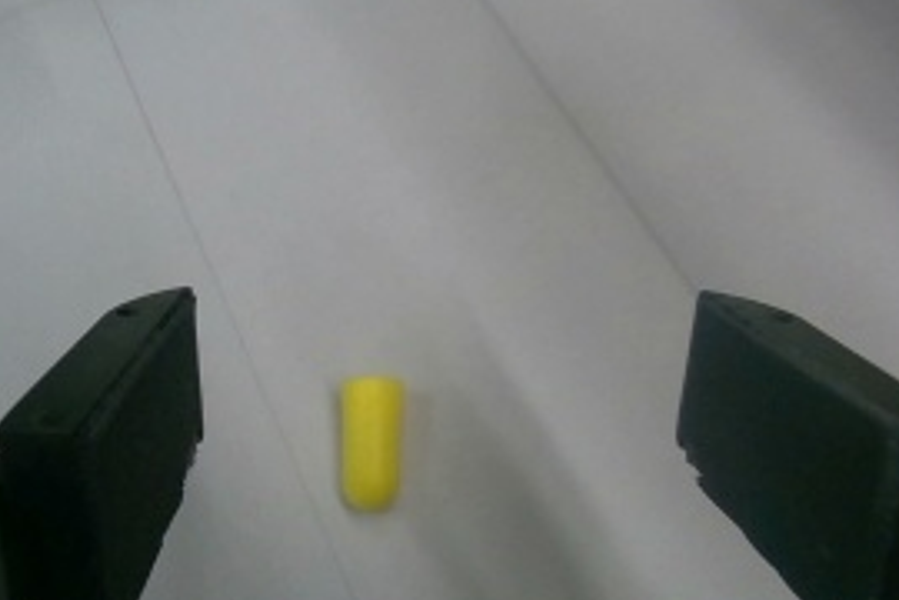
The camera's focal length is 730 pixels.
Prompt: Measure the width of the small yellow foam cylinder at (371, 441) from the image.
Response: 1.0 cm or so.

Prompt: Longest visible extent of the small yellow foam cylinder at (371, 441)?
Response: 2.4 cm or so.

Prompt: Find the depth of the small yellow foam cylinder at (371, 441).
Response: It's roughly 13.7 cm from the lens.

